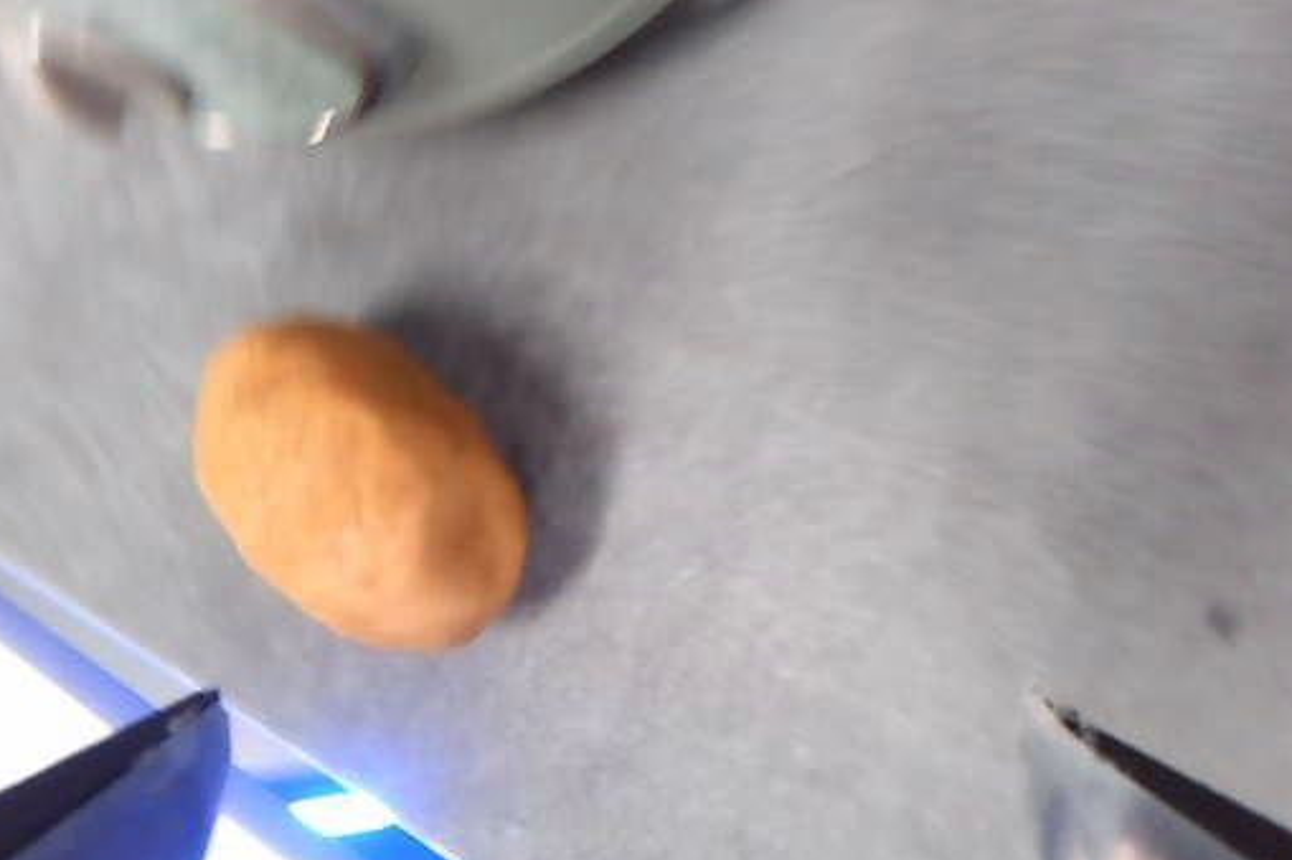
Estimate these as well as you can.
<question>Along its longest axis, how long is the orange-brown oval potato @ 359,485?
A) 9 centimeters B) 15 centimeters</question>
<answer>A</answer>
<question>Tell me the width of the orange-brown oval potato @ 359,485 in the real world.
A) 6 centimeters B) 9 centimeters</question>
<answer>A</answer>
